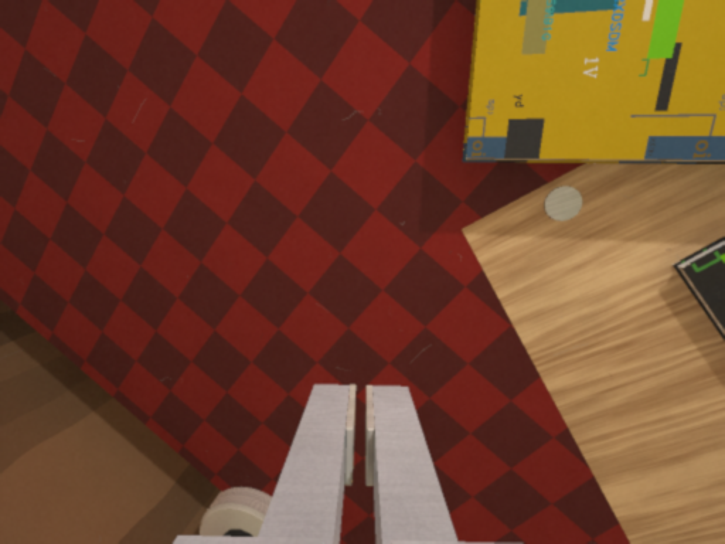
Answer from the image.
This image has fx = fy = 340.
In this image, the depth of the coin near (562, 203) is roughly 21 centimetres.
In camera coordinates, the book near (596, 82) has a depth of 17 centimetres.
Looking through the camera, point (249, 2) is about 22 centimetres away.
The distance from the camera to point (258, 172) is 25 centimetres.
The estimated depth of point (249, 272) from the camera is 27 centimetres.
The depth of point (130, 377) is 32 centimetres.
